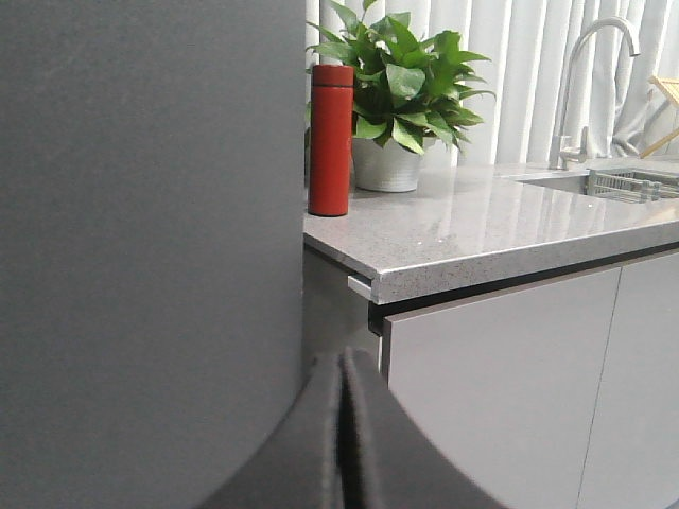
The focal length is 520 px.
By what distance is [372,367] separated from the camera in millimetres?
101

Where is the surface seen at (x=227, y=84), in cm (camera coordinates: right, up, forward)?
(-8.5, 12.4, 41.2)

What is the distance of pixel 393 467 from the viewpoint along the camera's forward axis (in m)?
0.07

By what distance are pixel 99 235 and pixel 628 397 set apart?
1026 millimetres

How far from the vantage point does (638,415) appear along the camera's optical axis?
105.5cm

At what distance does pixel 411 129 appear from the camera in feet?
3.29

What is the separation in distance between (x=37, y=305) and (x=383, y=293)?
1.345 ft

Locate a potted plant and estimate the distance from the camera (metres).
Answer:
[398,95], 0.974 metres

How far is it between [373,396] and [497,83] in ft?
5.10

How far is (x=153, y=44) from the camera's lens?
0.36 meters

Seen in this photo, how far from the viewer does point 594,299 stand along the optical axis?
90.0 centimetres

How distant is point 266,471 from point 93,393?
1.226 feet

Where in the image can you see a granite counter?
(477, 234)

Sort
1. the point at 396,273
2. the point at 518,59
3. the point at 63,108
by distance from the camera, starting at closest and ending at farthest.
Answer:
the point at 63,108 < the point at 396,273 < the point at 518,59

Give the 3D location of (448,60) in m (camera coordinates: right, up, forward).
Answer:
(0.218, 0.352, 1.021)

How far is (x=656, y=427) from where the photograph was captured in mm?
1108

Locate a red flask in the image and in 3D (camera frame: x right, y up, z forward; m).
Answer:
[330, 139], at (-0.009, 0.169, 0.860)

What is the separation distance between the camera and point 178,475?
17.84 inches

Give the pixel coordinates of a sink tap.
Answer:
(566, 90)

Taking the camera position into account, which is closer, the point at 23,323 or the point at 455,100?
the point at 23,323
